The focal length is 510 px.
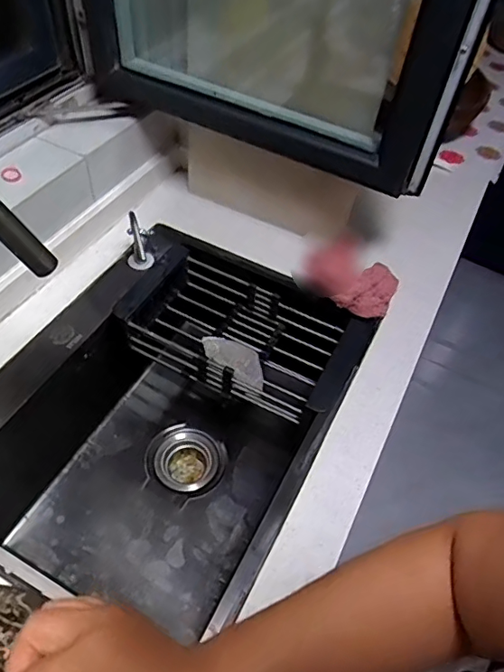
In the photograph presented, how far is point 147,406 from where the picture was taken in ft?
3.492

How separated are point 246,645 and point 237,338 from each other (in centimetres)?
59.3

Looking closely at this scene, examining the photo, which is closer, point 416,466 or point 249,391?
point 249,391

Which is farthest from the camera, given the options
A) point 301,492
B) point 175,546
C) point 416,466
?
point 416,466

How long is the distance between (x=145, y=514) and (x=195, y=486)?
0.099 meters

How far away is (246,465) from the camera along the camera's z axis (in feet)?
2.921

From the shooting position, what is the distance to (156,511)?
0.814 m

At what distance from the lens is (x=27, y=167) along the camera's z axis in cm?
83.4

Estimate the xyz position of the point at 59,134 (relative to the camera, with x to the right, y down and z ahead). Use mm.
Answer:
(-321, -336, 856)

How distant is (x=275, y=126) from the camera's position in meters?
0.728

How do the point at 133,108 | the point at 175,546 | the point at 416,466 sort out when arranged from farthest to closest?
1. the point at 416,466
2. the point at 133,108
3. the point at 175,546

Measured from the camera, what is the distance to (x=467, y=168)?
2.954 feet

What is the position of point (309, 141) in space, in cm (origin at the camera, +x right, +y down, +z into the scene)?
(7.9, -26.7, 70.4)

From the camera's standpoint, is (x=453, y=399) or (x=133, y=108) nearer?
(x=133, y=108)

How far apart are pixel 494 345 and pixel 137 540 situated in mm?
1148

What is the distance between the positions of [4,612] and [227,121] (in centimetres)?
66.9

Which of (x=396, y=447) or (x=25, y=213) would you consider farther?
(x=396, y=447)

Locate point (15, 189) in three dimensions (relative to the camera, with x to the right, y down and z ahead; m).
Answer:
(-0.378, -0.235, 0.821)

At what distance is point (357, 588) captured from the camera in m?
0.347

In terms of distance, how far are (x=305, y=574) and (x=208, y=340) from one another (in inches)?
16.26

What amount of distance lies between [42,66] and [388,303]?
28.51 inches

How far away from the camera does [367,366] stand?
0.757 metres

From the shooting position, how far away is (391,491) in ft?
4.647
